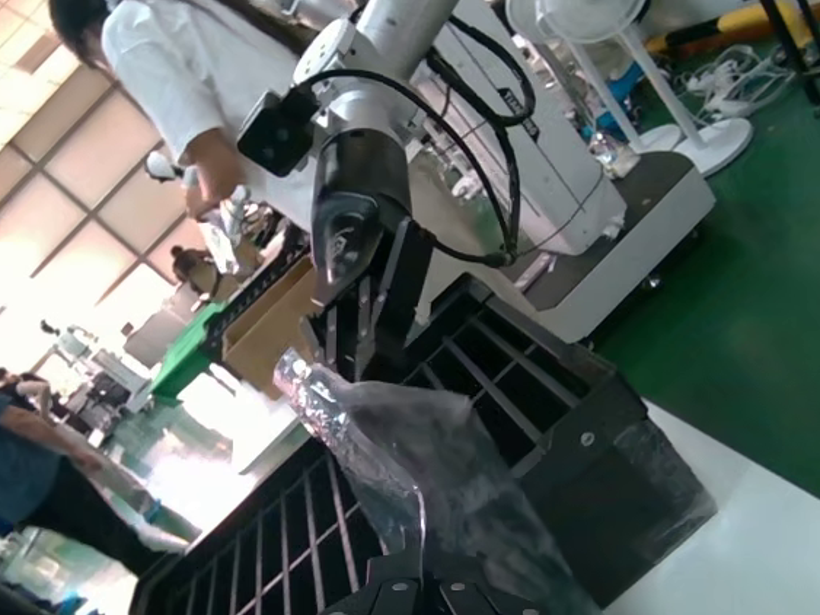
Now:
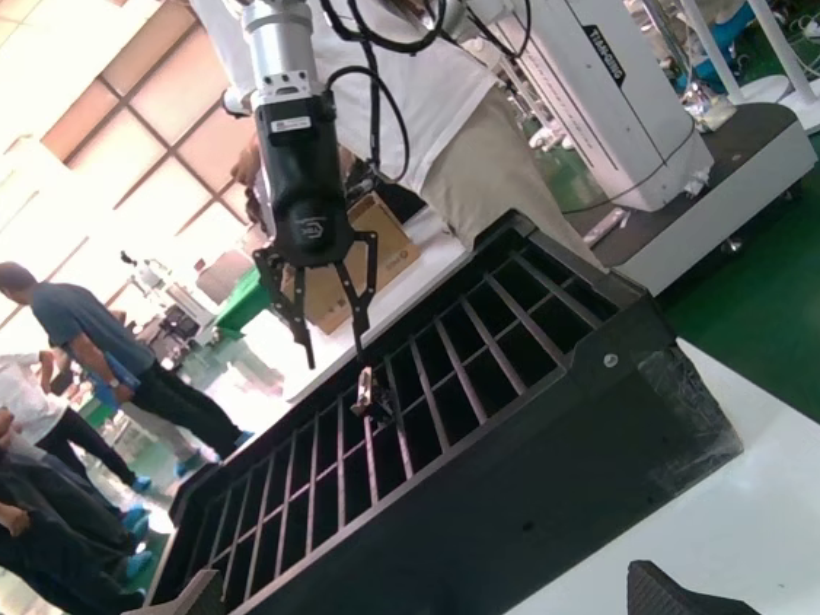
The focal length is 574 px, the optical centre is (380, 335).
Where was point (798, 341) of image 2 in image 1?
[723, 369]
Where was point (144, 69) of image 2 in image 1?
[59, 133]
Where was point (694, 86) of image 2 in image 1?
[598, 136]
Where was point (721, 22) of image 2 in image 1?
[616, 79]
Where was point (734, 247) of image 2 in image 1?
[653, 283]
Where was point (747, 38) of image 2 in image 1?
[639, 91]
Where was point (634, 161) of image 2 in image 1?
[554, 208]
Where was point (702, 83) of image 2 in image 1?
[606, 133]
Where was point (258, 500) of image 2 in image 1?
[227, 593]
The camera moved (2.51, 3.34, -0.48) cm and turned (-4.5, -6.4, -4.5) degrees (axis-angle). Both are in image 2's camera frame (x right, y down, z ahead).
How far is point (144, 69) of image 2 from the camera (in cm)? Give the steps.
Same point in image 1: (59, 133)
Lens distortion: small
With the camera's turn undone = (59, 133) rotated by (4.5, 6.4, 4.5) degrees = (148, 71)
Shift in x = 148 - 144 = 4 px, too small to triangulate
Depth by eye ≈ 594.6 cm
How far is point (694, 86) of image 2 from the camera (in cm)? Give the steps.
Same point in image 1: (598, 136)
Lens distortion: small
With the camera's turn undone = (598, 136) rotated by (4.5, 6.4, 4.5) degrees = (702, 94)
Shift in x = 702 - 694 = 8 px, too small to triangulate
Depth by eye ≈ 234.6 cm
